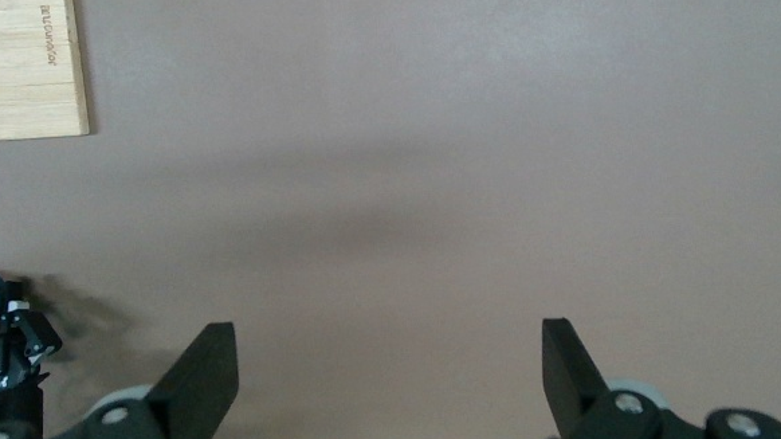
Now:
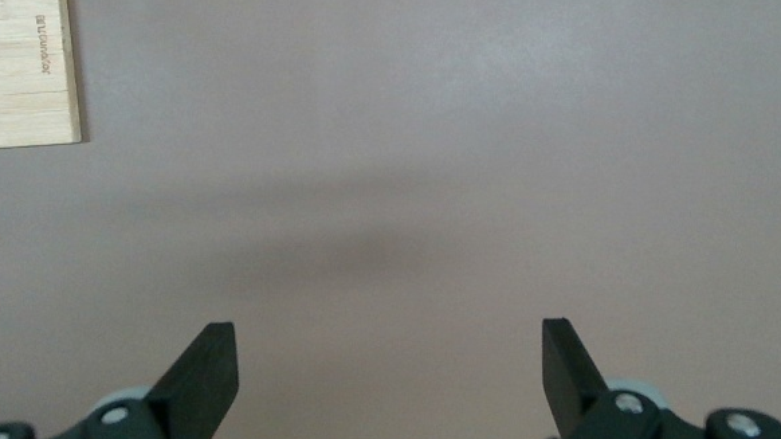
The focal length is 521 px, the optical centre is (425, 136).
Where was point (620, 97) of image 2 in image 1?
[639, 90]
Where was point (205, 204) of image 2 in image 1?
[215, 197]
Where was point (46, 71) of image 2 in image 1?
[52, 63]
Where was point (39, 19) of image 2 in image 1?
[44, 9]
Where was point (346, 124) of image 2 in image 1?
[357, 116]
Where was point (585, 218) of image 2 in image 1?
[601, 213]
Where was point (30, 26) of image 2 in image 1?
[34, 16]
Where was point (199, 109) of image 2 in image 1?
[207, 101]
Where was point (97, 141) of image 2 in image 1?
[105, 133]
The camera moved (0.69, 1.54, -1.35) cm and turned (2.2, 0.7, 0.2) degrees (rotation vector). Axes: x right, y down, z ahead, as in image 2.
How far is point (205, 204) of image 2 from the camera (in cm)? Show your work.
In image 1: (215, 197)
Lens distortion: small
With the camera's turn undone = (215, 197) rotated by (-2.2, -0.7, -0.2) degrees = (207, 218)
Shift in y = 218 - 204 = 14 px
Pixels from centre = 218 - 136 = 82 px
Depth = (focal length × move down - pixels from centre × move ahead) / shift = (521 × 1.54 - 82 × (-1.35)) / 14 = (802.34 - (-110.7)) / 14 = 913.04 / 14 = 65.2 cm
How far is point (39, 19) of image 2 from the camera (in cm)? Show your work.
In image 1: (44, 9)
Lens distortion: small
With the camera's turn undone = (44, 9) rotated by (-2.2, -0.7, -0.2) degrees = (37, 30)
Shift in y = 30 - 19 = 11 px
Pixels from centre = 30 - 136 = -106 px
Depth = (focal length × move down - pixels from centre × move ahead) / shift = (521 × 1.54 - (-106) × (-1.35)) / 11 = (802.34 - 143.1) / 11 = 659.24 / 11 = 59.9 cm
